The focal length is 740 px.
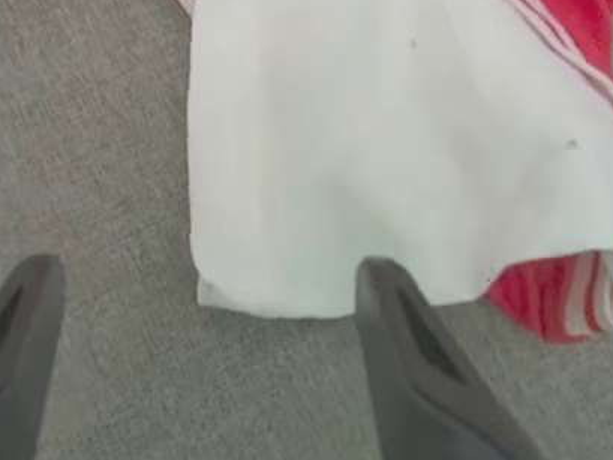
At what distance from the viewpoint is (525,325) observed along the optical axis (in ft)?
0.580

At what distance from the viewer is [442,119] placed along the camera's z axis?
0.549 feet

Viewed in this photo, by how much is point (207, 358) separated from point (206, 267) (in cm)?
2.1

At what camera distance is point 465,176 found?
163 mm

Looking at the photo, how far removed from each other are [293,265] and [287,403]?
3.1 cm

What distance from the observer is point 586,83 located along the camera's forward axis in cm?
16.7

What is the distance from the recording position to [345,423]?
0.168 m

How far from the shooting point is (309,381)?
0.168m

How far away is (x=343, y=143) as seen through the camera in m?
0.169

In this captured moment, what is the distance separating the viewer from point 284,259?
166mm

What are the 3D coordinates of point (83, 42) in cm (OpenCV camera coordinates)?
(-5.5, -4.6, 17.5)

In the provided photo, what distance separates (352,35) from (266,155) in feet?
0.114

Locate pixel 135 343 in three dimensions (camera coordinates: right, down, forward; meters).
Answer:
(-0.038, 0.025, 0.162)

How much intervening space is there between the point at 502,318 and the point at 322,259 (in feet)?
0.156

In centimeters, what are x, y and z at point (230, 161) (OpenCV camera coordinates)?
(-1.8, -1.6, 16.8)

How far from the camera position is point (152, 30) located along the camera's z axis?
0.588 feet
